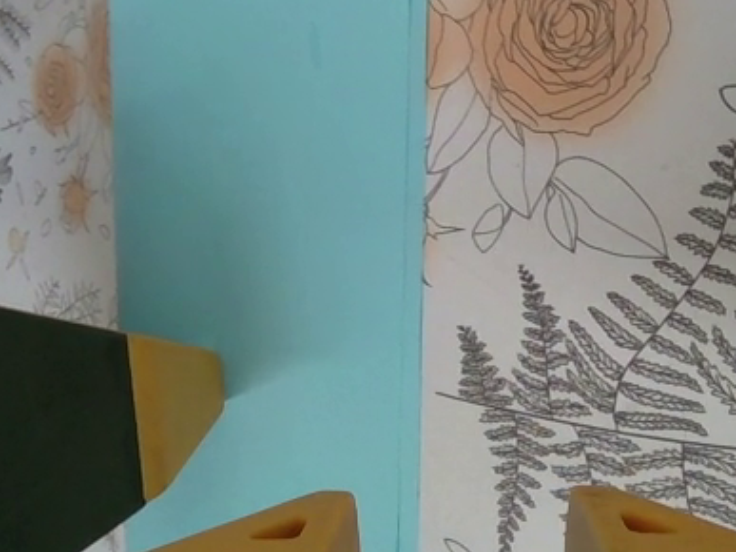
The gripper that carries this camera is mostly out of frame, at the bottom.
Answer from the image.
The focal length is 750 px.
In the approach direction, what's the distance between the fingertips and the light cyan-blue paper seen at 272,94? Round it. 4 in
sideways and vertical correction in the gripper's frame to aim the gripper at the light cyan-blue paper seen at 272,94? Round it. left 2 in; up 1 in
